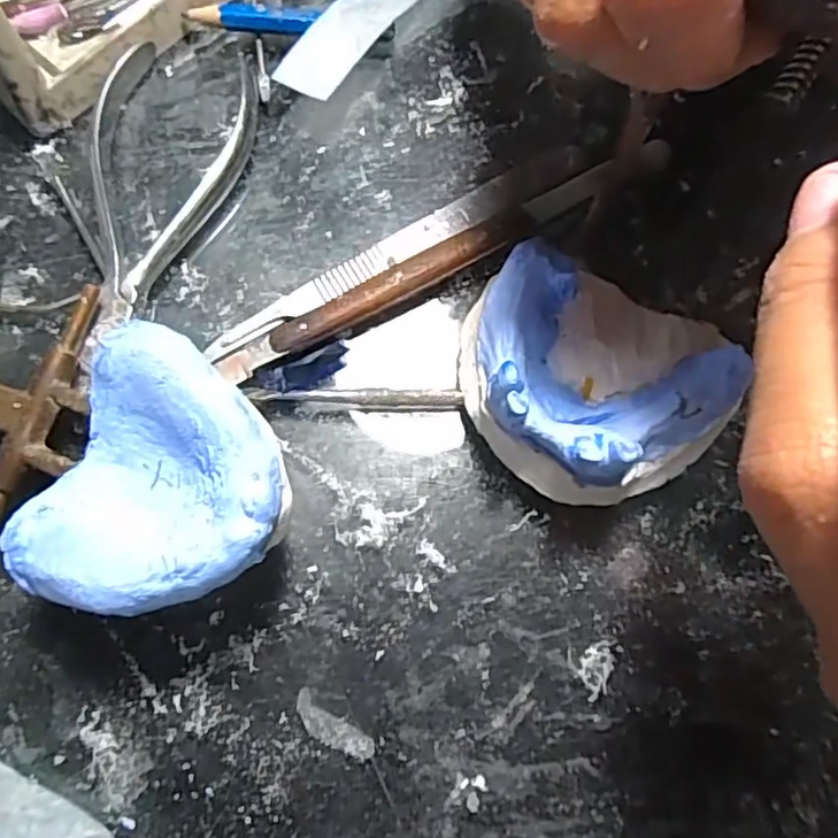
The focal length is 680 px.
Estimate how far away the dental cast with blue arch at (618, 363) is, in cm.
17.7
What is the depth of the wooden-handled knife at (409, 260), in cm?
20.2
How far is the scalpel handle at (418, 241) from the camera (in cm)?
20.5
